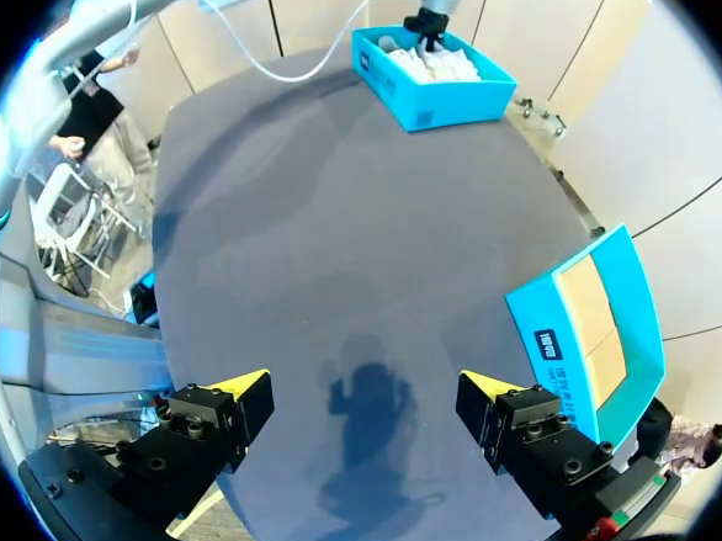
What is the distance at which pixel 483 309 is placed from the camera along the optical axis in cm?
41.3

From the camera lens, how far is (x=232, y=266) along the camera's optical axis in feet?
1.45

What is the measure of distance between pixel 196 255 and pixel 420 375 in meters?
0.48

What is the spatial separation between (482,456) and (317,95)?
2.967ft

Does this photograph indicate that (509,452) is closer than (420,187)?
Yes

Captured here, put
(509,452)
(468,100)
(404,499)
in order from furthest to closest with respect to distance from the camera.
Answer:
(468,100), (404,499), (509,452)

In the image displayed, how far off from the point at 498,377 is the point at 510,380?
0.092ft

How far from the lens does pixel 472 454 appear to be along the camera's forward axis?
0.34 metres

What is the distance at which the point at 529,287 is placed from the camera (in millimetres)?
340

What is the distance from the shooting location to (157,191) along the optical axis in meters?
0.51

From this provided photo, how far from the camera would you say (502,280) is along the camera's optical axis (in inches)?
16.87

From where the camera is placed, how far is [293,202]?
1.567 feet

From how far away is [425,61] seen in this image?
0.49m

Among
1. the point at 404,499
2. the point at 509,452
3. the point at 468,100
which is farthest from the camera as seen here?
the point at 468,100

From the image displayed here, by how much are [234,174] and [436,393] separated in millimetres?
596

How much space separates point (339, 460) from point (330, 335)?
215mm

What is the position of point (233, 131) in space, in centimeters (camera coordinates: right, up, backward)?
(-33.5, 36.8, -55.2)

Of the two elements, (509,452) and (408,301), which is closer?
(509,452)

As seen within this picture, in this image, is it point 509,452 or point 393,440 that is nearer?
point 509,452

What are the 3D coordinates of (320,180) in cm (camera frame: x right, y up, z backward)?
(-8.0, 17.9, -49.2)

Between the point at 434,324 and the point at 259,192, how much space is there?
0.42 meters

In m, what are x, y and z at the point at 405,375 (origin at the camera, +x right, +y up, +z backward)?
(0.071, -0.166, -0.384)

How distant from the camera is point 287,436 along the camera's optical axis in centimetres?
35.4
